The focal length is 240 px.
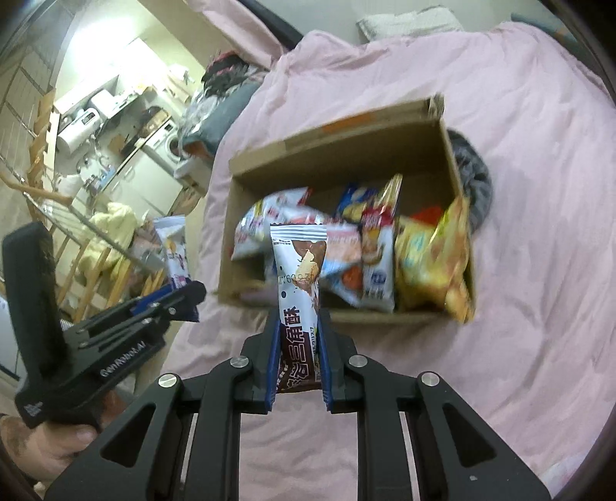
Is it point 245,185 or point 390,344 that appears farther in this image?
point 245,185

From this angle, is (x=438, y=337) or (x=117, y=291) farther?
(x=117, y=291)

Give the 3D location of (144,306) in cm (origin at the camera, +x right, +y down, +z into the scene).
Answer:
(-12.2, 4.0, 15.7)

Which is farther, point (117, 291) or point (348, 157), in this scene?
point (117, 291)

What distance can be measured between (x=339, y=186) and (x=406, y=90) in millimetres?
384

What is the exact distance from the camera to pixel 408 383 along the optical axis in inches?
2.62

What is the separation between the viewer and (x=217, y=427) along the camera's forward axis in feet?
0.152

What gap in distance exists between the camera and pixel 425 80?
425 mm

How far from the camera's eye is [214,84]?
0.761m

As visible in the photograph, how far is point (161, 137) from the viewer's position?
2211 millimetres

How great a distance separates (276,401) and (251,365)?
0.229 meters

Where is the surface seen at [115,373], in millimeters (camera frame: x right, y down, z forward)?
(-93, 59, 82)

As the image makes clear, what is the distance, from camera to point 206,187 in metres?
1.017

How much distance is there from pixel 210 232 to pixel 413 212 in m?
0.408

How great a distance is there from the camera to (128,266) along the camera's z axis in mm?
1365

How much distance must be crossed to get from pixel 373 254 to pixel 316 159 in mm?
135

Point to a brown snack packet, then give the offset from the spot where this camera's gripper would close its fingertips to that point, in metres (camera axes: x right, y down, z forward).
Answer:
(298, 293), offset (-0.001, -0.020, -0.023)

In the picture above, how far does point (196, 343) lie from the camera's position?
0.369 meters
